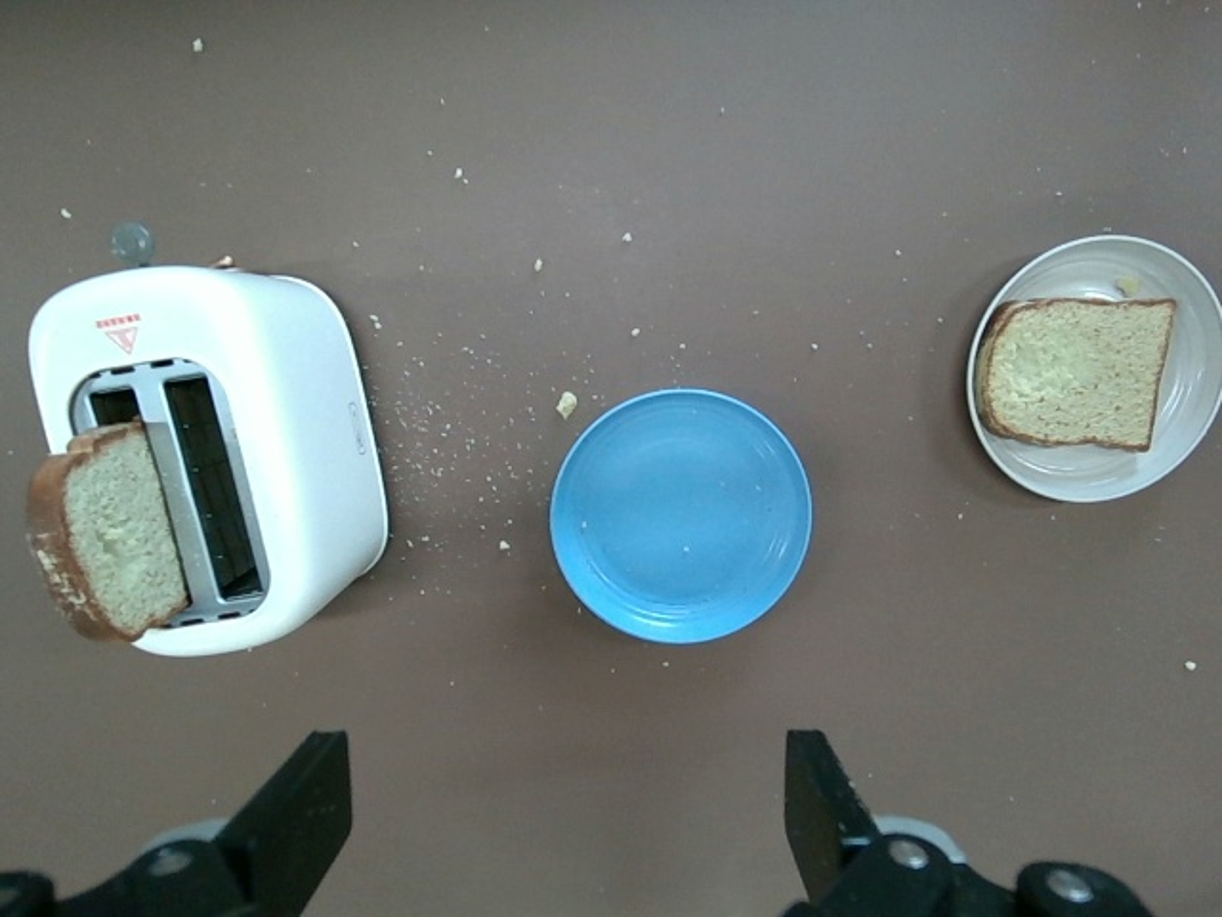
Prompt: Compared with the blue plate seen at <680, 501>, is the bread seen at <104, 549> the object that calls for a wider grip from the robot hand?
Response: no

Prompt: Which side border of the image, right or left, has less space between it and the bread seen at <104, 549>?
Response: left

Prompt: Is the statement that the bread seen at <104, 549> outsizes the blue plate seen at <680, 501> in real life untrue?
Response: yes

Prompt: If detections are sorted by top-left-origin y in descending order, which comes first, the bread seen at <104, 549> or the toaster seen at <235, 367>?
Response: the bread

Prompt: If the bread seen at <104, 549> swapped spots with whatever lies at the centre of the frame, would the centre item head right or left?
Response: left

